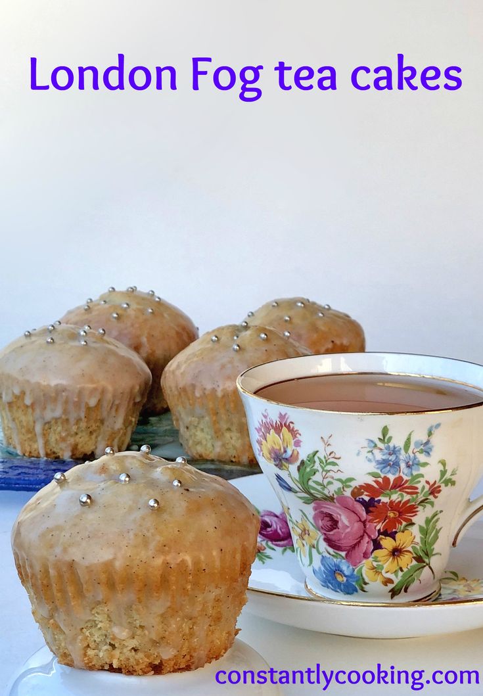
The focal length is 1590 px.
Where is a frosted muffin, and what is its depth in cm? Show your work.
Location: (137, 562)
Edges: (16, 558), (250, 568)
Span in the image = √((250 - 16)² + (568 - 558)²) = 234 px
Real span ≈ 6.8 cm
Distance from the camera = focal length · real span / span in the image = 1590 · 6.8 / 234 = 46.2 cm
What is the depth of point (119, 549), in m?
0.46
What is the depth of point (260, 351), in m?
0.67
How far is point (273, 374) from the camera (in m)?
0.53
